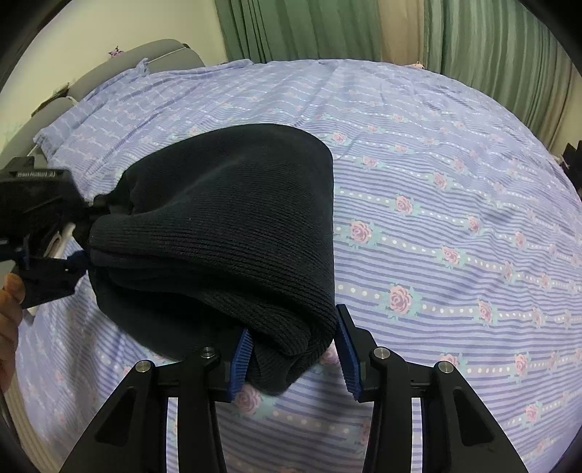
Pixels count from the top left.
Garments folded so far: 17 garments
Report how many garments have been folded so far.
So far, 17 garments have been folded.

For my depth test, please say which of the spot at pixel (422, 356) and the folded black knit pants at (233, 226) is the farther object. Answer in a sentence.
When the spot at pixel (422, 356) and the folded black knit pants at (233, 226) are compared by camera distance, the farther is the spot at pixel (422, 356).

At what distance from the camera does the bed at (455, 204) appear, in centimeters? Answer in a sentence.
From where the picture was taken, the bed at (455, 204) is about 19.7 centimetres away.

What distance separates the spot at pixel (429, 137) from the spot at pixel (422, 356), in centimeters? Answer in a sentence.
The Euclidean distance from the spot at pixel (429, 137) to the spot at pixel (422, 356) measures 30.6 centimetres.

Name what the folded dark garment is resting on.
The bed's patterned cover.

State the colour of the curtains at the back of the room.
The curtains are green and beige.

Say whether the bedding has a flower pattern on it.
Yes, it has flowers.

